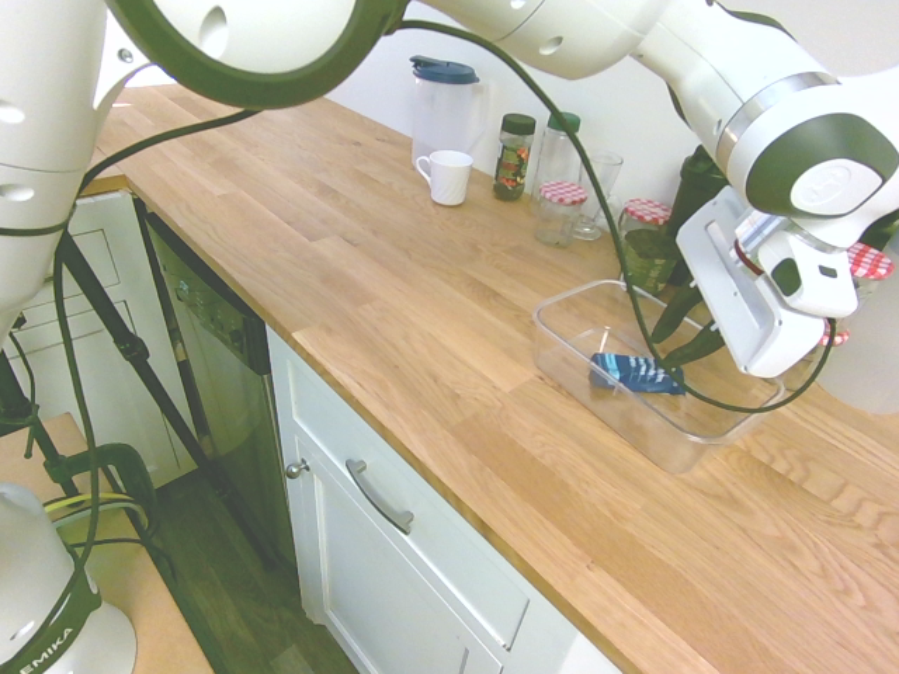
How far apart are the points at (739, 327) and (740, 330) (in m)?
0.003
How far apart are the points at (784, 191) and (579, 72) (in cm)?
19.5
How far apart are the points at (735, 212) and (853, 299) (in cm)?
14.1
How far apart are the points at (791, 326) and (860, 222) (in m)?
0.098
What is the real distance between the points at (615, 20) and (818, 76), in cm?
21.3
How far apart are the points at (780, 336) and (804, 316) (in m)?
0.024
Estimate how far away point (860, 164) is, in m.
0.376
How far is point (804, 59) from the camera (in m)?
0.399
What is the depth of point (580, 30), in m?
0.270
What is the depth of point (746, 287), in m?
0.526
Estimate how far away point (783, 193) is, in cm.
39.3
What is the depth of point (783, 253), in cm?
47.0
